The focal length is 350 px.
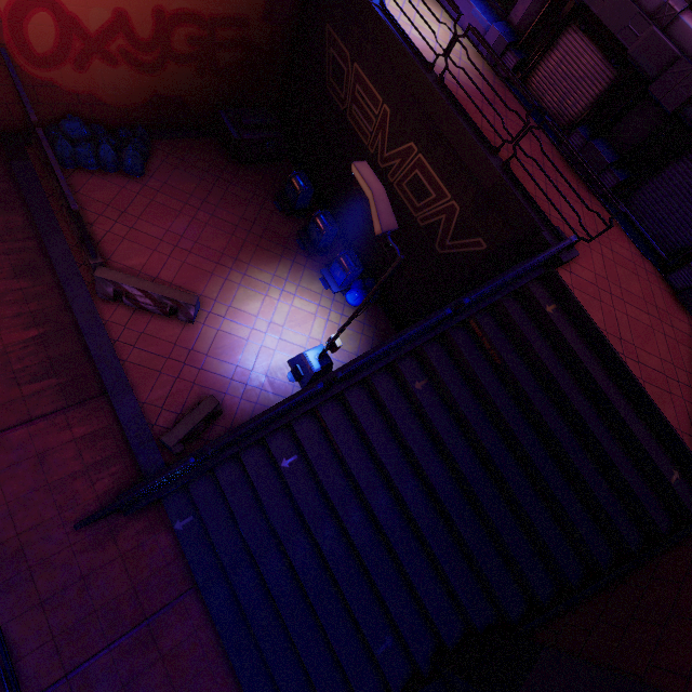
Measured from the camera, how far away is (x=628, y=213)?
1052 cm

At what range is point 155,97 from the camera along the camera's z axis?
1147 centimetres

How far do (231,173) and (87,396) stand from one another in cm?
911

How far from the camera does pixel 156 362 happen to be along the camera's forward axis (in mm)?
9312

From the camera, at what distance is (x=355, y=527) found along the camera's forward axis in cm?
766

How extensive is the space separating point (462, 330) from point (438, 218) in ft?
12.5

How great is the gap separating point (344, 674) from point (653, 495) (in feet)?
24.9

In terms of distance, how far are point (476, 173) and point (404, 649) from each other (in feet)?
36.3

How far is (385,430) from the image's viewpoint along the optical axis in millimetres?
8055

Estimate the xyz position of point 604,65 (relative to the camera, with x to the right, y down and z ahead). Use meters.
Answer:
(7.34, -7.96, 9.81)

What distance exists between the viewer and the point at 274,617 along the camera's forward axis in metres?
7.68

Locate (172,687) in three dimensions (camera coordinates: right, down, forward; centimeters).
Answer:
(-352, 692, 702)

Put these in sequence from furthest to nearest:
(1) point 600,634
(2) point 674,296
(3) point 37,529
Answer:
(2) point 674,296 > (3) point 37,529 > (1) point 600,634

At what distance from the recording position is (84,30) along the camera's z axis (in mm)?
9172

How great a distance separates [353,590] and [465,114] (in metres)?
11.5

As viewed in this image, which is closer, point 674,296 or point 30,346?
point 30,346

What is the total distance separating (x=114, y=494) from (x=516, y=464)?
9112 millimetres

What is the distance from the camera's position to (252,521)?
26.0 ft

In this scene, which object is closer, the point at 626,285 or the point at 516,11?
the point at 626,285

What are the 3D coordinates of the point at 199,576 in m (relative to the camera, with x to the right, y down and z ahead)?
(-3.29, 5.18, 7.77)

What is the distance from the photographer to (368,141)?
1114cm

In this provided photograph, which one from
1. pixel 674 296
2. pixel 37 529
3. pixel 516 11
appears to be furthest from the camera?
pixel 516 11

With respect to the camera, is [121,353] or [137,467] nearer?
[137,467]
